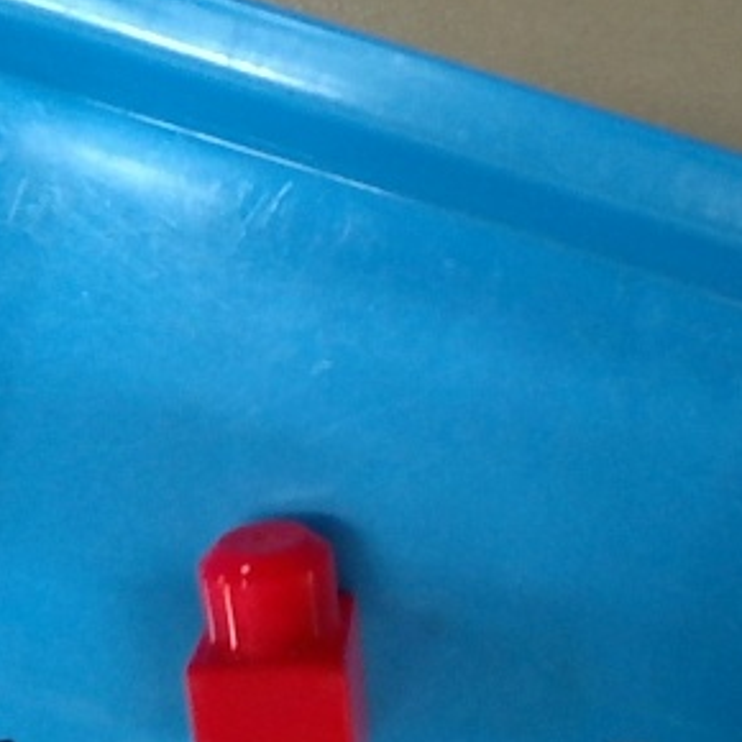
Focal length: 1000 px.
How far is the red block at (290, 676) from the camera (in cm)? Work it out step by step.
Physical span ~ 3.2 cm
Edge pixels: (188, 676), (359, 676)
Span in pixels = 359 - 188 = 171 px
Distance from the camera = focal length * physical span / span in pixels = 1000 * 3.2 / 171 = 18.7 cm
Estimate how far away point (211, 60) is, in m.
0.15
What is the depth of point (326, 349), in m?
0.20
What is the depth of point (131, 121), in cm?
18.6
